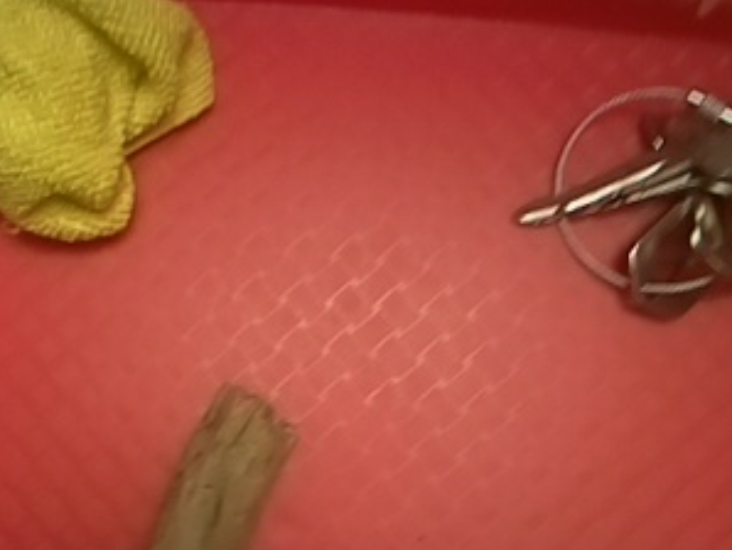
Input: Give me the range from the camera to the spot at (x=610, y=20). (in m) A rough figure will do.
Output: 0.23 m
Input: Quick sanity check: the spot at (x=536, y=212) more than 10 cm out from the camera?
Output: Yes
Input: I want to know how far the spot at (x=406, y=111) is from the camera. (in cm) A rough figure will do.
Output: 22 cm
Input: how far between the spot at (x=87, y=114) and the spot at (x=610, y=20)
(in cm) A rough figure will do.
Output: 14 cm
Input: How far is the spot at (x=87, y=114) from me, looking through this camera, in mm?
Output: 173 mm
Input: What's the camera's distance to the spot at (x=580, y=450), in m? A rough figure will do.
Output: 0.21 m
